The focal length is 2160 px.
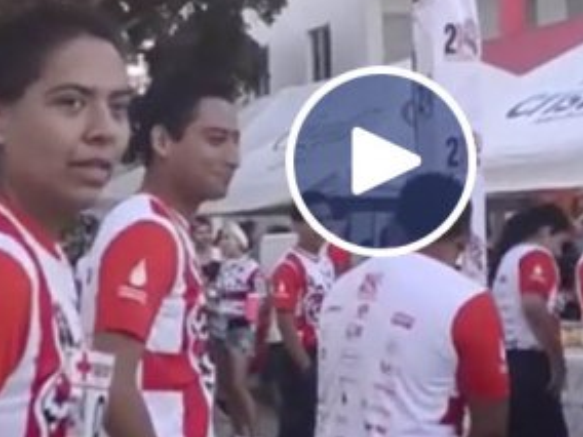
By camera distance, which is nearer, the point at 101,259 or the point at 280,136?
the point at 101,259

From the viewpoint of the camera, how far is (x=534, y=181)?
1448 centimetres

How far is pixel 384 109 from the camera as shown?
7.90 metres

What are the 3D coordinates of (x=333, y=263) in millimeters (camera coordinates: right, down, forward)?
(256, 274, 13146)

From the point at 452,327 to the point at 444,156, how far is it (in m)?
2.86

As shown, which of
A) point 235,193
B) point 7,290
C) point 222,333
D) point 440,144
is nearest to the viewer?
point 7,290

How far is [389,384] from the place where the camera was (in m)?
6.46

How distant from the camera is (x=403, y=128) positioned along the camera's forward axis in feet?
26.8

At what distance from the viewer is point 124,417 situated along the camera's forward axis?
544cm

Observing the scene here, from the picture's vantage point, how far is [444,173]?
27.7ft

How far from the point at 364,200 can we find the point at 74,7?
3.22m

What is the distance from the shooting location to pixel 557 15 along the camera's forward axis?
1174 inches

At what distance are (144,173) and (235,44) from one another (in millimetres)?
28523

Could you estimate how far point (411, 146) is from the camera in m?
8.30

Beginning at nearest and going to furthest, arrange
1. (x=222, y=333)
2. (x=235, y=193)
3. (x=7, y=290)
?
(x=7, y=290) → (x=222, y=333) → (x=235, y=193)

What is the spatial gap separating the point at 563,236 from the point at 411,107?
4.14m

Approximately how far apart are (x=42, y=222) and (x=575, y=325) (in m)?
11.6

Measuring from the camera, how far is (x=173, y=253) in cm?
588

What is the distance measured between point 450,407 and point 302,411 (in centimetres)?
672

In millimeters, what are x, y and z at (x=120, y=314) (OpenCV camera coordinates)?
(-444, 250, 5641)

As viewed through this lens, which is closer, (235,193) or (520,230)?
(520,230)

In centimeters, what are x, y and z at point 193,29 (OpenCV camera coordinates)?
(-156, -301, 3456)

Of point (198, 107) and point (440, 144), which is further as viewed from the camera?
point (440, 144)
